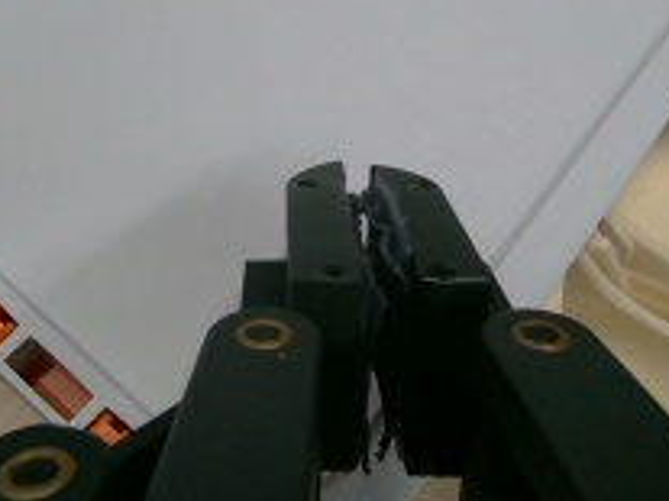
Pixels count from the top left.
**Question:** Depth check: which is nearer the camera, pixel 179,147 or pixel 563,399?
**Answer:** pixel 563,399

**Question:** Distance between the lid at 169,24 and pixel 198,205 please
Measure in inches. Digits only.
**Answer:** 1.4

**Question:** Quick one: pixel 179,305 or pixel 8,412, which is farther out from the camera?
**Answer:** pixel 8,412

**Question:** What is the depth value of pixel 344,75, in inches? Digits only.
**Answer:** 4.9

